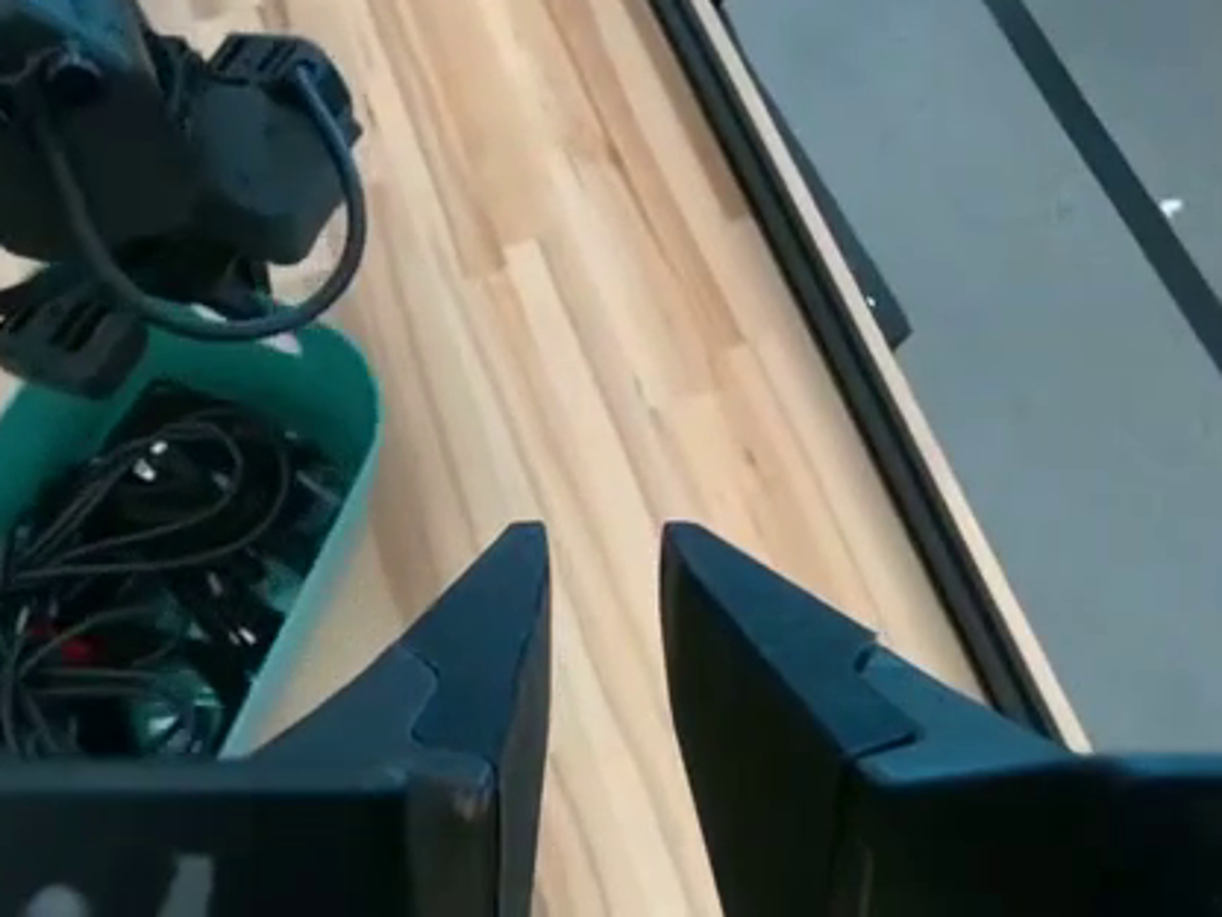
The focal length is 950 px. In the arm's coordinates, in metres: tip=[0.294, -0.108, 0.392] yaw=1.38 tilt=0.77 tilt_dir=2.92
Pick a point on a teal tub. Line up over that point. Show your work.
Teal tub: at (339, 433)
Spot straight below the gripper: (528, 747)
Error right in the picture ≈ -0.098 m
Error up in the picture ≈ 0.151 m
Picture right, in the arm's axes = (cos(yaw), sin(yaw)) = (cos(1.38), sin(1.38)) = (0.190, 0.982)
Picture up, in the arm's axes = (-sin(yaw), cos(yaw)) = (-0.982, 0.190)
Move = error right · picture right + error up · picture up = -0.098 · (0.190, 0.982) + 0.151 · (-0.982, 0.190) = (-0.167, -0.068) m
Goal = tip + move = (0.294, -0.108) + (-0.167, -0.068) = (0.127, -0.176) m
Distance to move = √((-0.167)² + (-0.068)²) = 0.180 m
Lined up before the move (within 0.02 m)? 0.180 ≥ 0.02, so no
